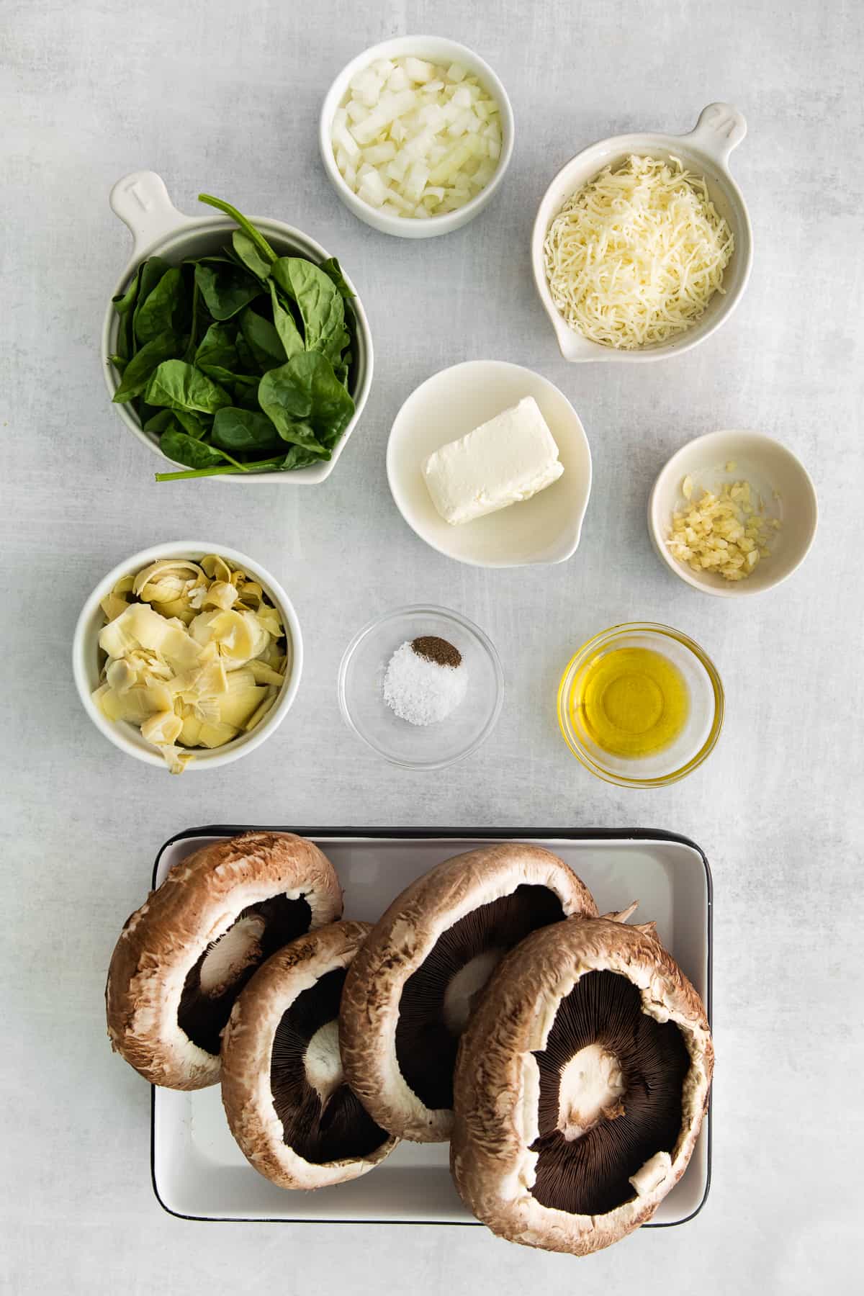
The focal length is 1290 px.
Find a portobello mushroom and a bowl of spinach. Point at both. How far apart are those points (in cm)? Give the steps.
Portobello mushroom: at (580, 1086), depth ≈ 51.6 cm
Bowl of spinach: at (232, 343), depth ≈ 54.7 cm
Gap in the image plane ≈ 33.8 cm
Depth gap = 54.7 - 51.6 = 3.1 cm
Distance = sqrt(gap in the image plane^2 + depth gap^2) = sqrt(33.8^2 + 3.1^2) = 33.9 cm
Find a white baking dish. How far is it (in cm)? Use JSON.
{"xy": [424, 1169], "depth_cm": 59.1}
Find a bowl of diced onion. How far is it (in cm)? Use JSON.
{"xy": [416, 135], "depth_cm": 57.2}
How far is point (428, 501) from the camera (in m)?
0.591
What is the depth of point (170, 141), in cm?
60.8
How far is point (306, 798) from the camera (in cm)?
60.4
